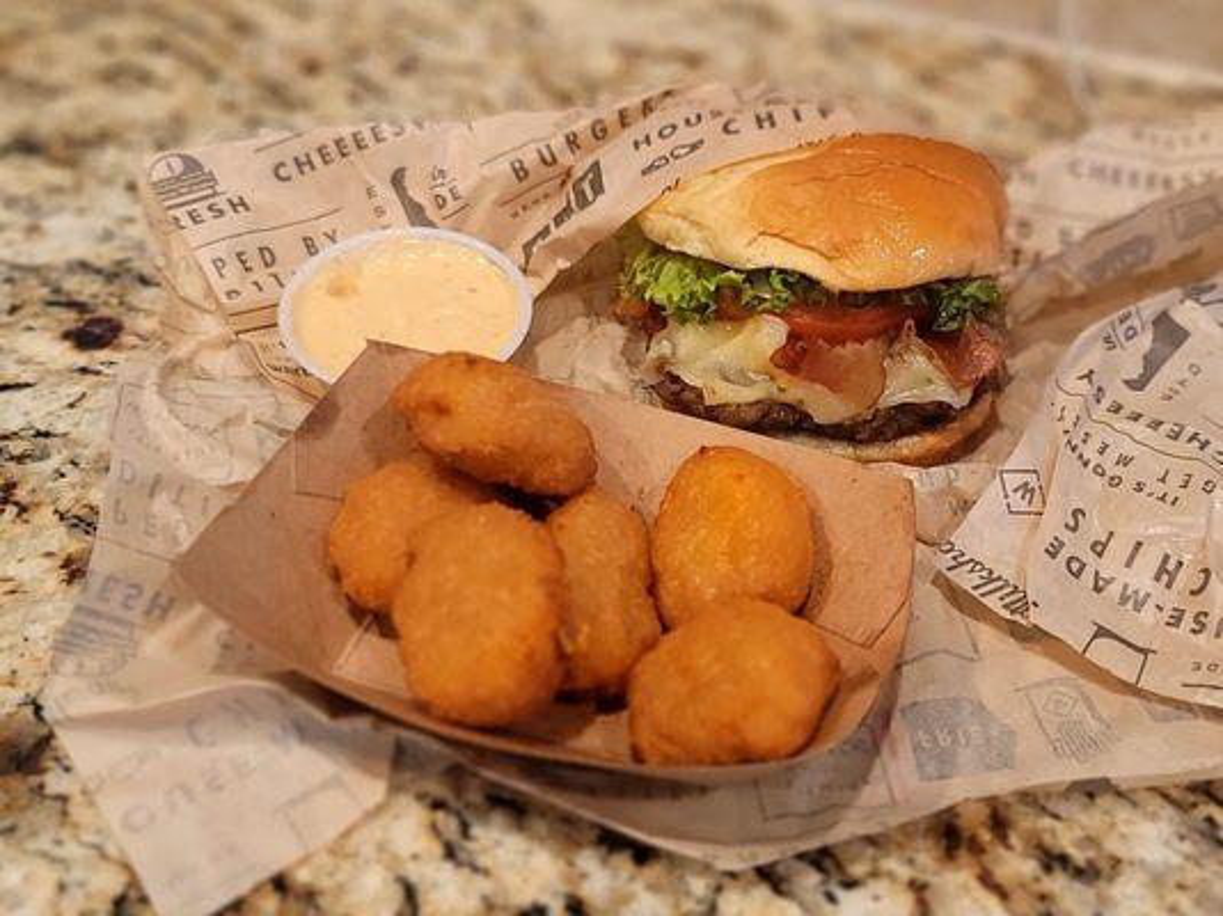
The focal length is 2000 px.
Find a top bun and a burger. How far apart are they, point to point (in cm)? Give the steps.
Top bun: at (843, 211), depth: about 53.2 cm
Burger: at (827, 294), depth: about 54.2 cm
Offset across the image: about 2.1 cm
Depth offset = 54.2 - 53.2 = 1.0 cm
Straight-line distance = sqrt(offset across the image^2 + depth offset^2) = sqrt(2.1^2 + 1.0^2) = 2.3 cm
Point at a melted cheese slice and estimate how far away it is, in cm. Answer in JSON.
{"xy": [761, 381], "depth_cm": 54.8}
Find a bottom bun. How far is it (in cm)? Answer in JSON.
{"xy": [855, 436], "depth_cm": 55.3}
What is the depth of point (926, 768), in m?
0.451
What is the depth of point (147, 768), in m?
0.431
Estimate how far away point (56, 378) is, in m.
0.527
